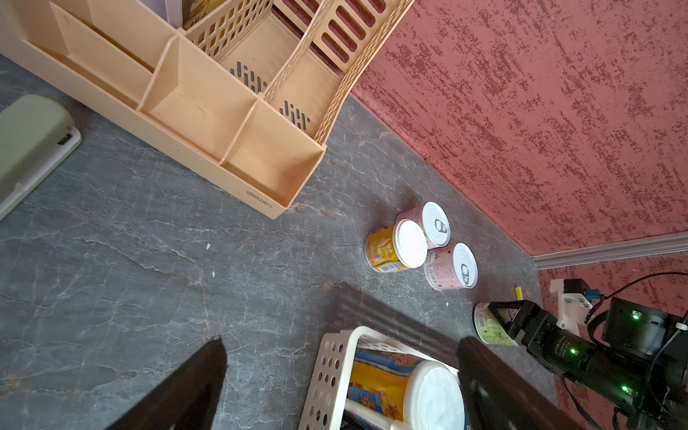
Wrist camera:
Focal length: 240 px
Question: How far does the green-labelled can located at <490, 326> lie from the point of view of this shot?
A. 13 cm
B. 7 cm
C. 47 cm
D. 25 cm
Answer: C

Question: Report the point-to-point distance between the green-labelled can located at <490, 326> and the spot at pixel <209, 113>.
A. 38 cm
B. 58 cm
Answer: B

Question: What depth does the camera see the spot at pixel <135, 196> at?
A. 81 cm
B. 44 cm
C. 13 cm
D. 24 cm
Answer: D

